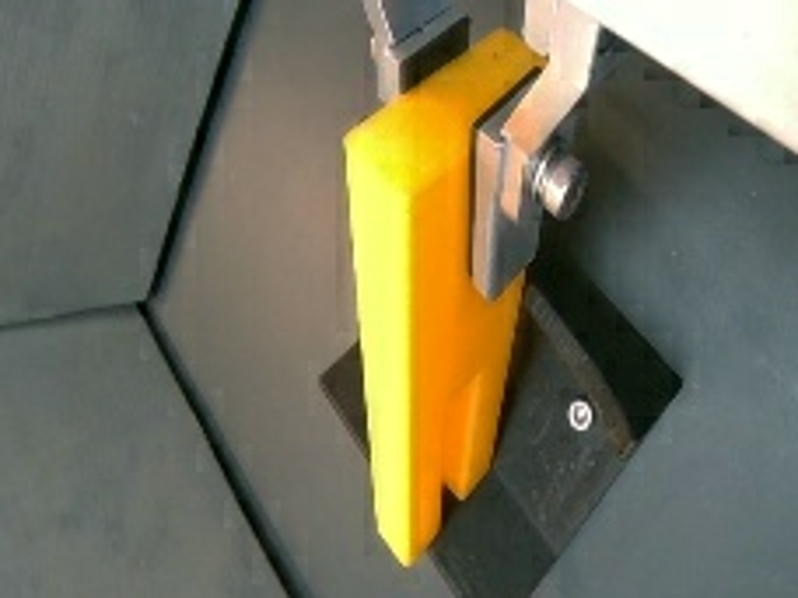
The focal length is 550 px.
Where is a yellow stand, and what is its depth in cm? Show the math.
Location: (435, 354)
Endpoints: (403, 560), (447, 69)
Apparent size = sqrt((447 - 403)^2 + (560 - 69)^2) = 493 px
Actual size ≈ 15.1 cm
Distance from the camera = focal length * actual size / apparent size = 550 * 15.1 / 493 = 16.8 cm
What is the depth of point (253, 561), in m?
0.338
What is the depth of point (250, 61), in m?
0.327
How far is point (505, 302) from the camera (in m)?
0.175
